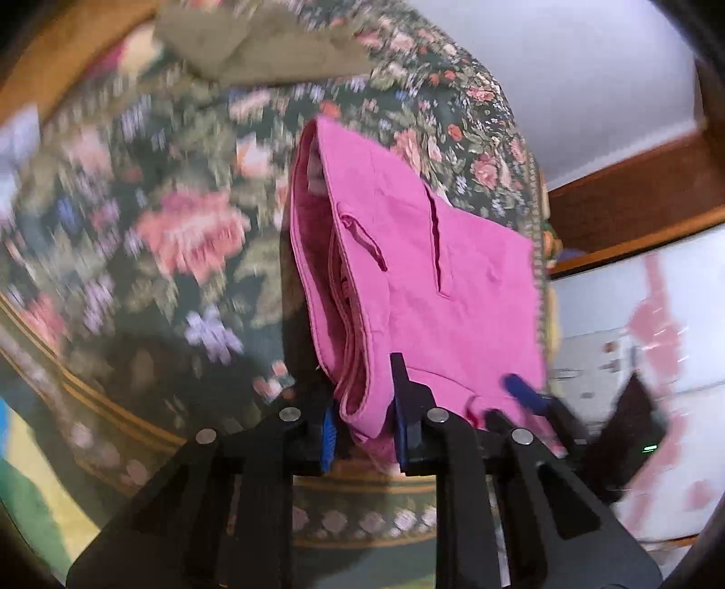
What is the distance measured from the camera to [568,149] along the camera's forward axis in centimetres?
151.0

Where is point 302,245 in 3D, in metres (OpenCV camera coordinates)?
(-0.034, -0.025, 0.147)

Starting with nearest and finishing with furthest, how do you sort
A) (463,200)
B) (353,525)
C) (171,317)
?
(171,317), (353,525), (463,200)

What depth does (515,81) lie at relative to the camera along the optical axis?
1.109 meters

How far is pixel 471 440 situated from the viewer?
65mm

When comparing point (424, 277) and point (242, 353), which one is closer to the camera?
point (242, 353)

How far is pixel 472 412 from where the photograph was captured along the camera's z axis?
0.592ft

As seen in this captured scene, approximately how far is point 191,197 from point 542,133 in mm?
2195

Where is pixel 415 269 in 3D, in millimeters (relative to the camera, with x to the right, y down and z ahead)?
(34, -15, 185)

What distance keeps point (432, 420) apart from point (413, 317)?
0.330ft

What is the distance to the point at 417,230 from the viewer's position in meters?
0.194

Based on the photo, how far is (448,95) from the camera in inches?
13.26

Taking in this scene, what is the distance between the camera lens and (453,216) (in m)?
0.268

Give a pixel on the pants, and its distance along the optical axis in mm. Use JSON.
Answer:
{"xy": [408, 271], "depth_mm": 179}

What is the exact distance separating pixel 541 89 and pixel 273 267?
1.930m

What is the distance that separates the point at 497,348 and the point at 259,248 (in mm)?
234

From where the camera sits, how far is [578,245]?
163.2 centimetres

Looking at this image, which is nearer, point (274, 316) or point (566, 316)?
point (274, 316)
